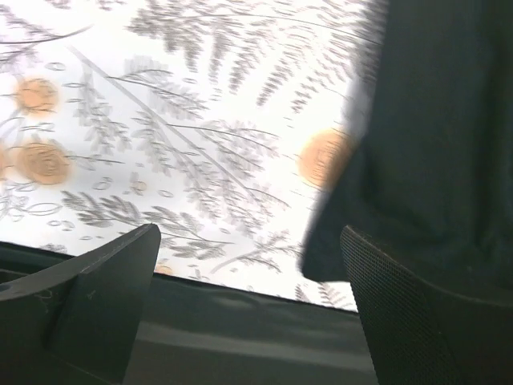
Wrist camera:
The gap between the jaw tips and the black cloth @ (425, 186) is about 5.3 inches.
